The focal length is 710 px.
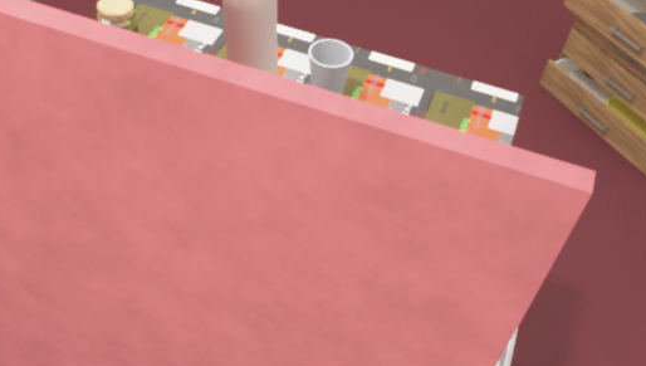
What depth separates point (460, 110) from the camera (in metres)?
1.29

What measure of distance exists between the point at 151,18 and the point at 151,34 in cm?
5.1

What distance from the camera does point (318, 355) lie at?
0.69 meters

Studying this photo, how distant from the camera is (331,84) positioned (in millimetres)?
1223

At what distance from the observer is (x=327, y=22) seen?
2.83 m

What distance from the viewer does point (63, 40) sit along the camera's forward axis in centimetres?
50.1

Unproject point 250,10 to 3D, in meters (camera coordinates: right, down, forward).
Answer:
(-0.075, -0.180, 0.757)

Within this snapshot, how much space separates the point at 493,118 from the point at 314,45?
1.129 ft

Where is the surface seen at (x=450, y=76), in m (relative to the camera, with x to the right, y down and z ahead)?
(0.241, -0.201, 1.348)

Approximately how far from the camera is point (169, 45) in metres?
0.49

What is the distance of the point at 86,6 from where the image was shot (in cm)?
277.7

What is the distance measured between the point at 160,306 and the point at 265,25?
12.53 inches

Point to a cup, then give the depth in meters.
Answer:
(332, 57), 1.258 meters

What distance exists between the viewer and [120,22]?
1249mm

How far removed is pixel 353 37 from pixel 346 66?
1.63 m
